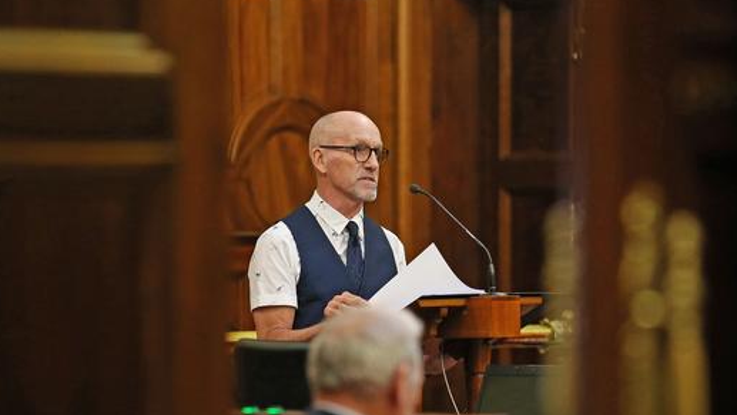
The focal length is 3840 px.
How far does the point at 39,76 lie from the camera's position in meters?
4.12

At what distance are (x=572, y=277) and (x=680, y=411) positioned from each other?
0.21 metres

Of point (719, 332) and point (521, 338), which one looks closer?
point (719, 332)

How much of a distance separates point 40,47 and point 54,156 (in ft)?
0.39

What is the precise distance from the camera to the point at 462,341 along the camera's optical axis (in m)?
10.7

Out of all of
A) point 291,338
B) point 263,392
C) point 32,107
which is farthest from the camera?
point 291,338

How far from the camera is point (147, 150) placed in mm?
4164

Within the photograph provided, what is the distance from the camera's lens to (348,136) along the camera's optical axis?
11000 mm

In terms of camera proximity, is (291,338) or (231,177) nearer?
(291,338)

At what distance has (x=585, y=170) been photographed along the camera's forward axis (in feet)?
14.1

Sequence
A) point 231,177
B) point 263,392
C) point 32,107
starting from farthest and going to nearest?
1. point 231,177
2. point 263,392
3. point 32,107

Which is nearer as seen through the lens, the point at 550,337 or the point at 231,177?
the point at 550,337

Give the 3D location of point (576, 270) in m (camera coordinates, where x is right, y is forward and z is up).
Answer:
(0.24, 4.34, -0.07)

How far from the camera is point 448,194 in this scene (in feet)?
47.6

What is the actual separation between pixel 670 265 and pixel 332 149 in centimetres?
663

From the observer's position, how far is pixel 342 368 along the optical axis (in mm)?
5635

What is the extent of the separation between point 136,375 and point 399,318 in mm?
1485

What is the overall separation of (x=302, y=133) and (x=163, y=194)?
383 inches

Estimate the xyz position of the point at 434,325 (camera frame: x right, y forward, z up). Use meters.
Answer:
(0.17, 10.21, -0.31)

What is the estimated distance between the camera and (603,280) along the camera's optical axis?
427 centimetres

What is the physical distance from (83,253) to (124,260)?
5cm

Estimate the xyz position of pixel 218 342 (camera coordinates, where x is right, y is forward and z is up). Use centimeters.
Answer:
(-16, 423, -15)

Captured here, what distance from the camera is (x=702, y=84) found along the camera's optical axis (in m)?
4.36
